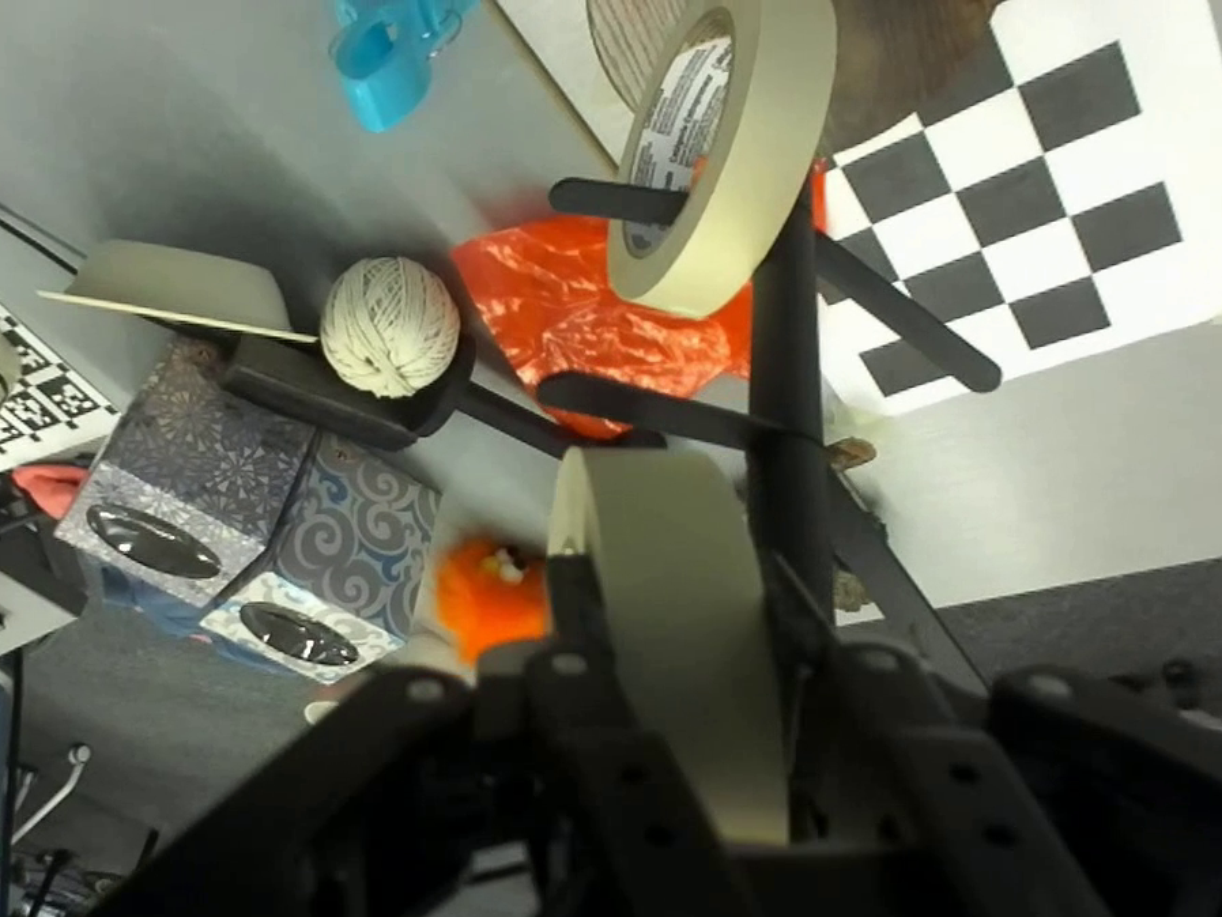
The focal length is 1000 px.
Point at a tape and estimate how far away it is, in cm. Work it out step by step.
Location: (648, 512)
Edge pixels: (602, 449), (787, 793)
Size in pixels = sqrt((787 - 602)**2 + (793 - 449)**2) = 391 px
Physical size ~ 6.6 cm
Distance from the camera = focal length * physical size / size in pixels = 1000 * 6.6 / 391 = 16.9 cm
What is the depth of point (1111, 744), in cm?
11.0
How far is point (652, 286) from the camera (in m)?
0.330
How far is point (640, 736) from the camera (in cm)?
10.4
